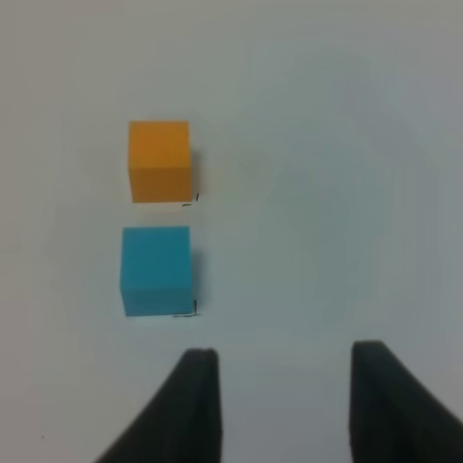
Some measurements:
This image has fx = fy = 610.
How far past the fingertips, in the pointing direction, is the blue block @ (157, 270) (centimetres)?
21.8
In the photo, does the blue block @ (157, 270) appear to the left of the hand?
Yes.
